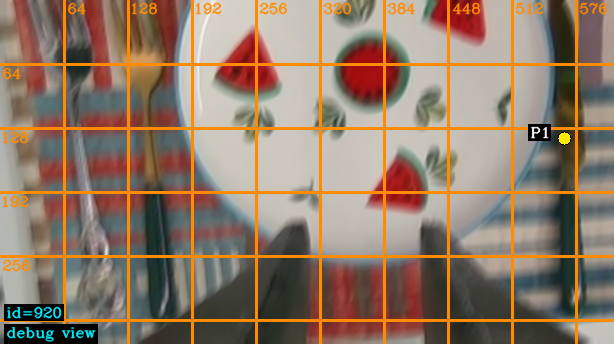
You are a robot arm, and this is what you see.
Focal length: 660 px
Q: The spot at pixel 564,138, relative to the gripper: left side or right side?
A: right
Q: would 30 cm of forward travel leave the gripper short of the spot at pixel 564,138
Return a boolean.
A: false
